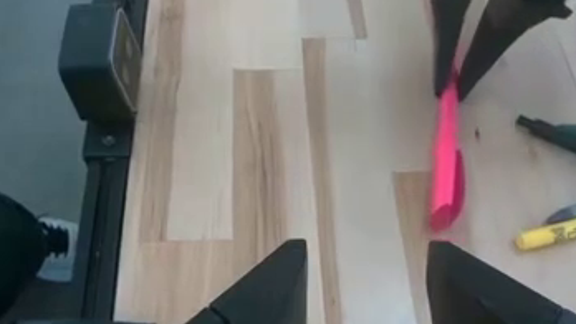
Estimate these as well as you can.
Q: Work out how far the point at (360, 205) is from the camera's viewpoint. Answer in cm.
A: About 28.7 cm from the camera.
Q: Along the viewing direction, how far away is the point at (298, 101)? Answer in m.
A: Around 0.322 m.
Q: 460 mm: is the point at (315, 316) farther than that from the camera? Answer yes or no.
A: no
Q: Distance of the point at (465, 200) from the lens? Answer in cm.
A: Somewhere near 29.1 cm.
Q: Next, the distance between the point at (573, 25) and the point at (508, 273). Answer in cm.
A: 20.2 cm or so.
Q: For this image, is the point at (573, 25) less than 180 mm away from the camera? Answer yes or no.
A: no
